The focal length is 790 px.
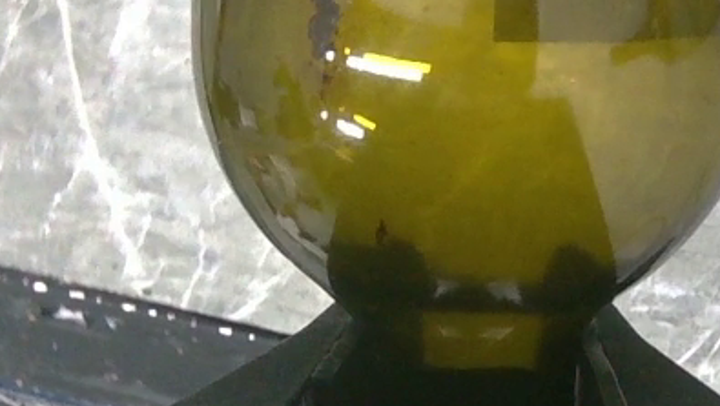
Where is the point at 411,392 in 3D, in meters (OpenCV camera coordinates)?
(0.006, 0.022, 0.095)

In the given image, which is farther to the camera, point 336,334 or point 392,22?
point 336,334

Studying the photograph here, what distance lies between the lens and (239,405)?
0.282 ft

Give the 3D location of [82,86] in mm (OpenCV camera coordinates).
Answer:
(-95, -41, 300)

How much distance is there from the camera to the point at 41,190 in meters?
0.329

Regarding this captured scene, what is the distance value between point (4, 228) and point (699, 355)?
275mm

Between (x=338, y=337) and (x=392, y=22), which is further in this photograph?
(x=338, y=337)

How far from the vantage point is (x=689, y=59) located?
0.075m

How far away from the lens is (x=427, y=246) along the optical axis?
0.083 m

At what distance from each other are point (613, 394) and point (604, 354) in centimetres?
1.3

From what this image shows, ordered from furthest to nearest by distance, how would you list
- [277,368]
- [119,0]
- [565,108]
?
[119,0]
[277,368]
[565,108]

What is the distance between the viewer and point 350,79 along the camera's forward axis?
80 millimetres

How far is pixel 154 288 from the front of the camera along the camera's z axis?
0.336m

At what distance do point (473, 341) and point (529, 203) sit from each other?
0.020 meters

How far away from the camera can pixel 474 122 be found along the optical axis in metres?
0.076

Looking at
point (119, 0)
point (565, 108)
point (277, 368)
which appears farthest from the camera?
point (119, 0)

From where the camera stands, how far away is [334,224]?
3.45 inches

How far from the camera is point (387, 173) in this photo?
3.20 inches

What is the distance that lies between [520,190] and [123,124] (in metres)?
0.247

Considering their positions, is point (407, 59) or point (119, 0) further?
point (119, 0)

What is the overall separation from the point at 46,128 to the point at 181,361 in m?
0.108

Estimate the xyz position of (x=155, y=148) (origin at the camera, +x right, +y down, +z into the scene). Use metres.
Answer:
(-0.071, -0.020, 0.303)

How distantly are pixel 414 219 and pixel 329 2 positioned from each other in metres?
0.023
